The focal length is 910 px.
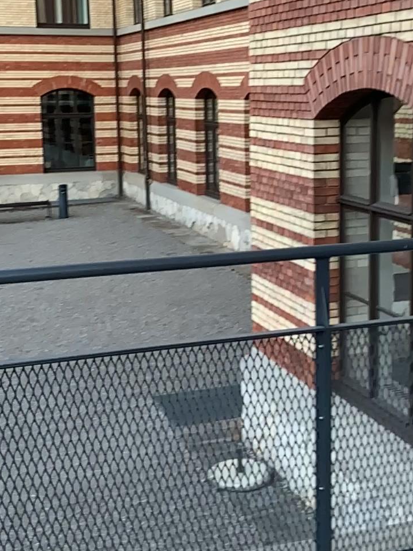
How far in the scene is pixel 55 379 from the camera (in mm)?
2146

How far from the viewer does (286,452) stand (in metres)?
2.38

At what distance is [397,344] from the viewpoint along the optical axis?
2446 millimetres

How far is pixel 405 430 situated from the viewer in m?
2.49

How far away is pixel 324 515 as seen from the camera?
2.44 m

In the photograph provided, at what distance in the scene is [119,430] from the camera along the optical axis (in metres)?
2.23

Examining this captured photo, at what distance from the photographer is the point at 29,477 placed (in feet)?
7.15

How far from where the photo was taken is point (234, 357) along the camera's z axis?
7.50 ft

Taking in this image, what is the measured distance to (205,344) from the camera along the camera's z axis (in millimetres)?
2250
